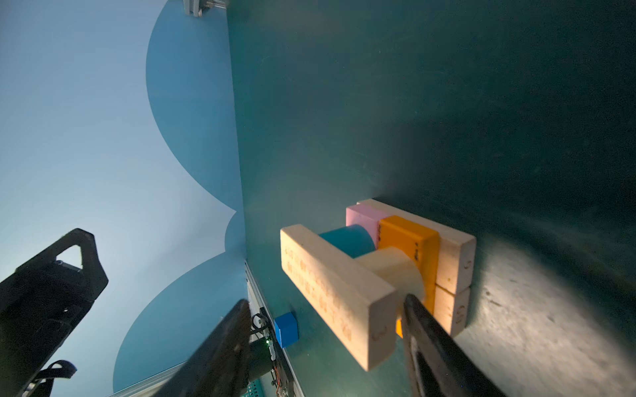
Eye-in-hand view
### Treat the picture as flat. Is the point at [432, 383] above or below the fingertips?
In the picture, the point at [432, 383] is below the fingertips.

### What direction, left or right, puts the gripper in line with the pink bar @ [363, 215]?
Should be right.

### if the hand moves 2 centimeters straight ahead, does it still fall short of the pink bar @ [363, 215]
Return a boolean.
True

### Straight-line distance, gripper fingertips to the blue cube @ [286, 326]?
roughly 30.5 centimeters

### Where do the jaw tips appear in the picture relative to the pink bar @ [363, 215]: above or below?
The jaw tips appear below the pink bar @ [363, 215] in the picture.

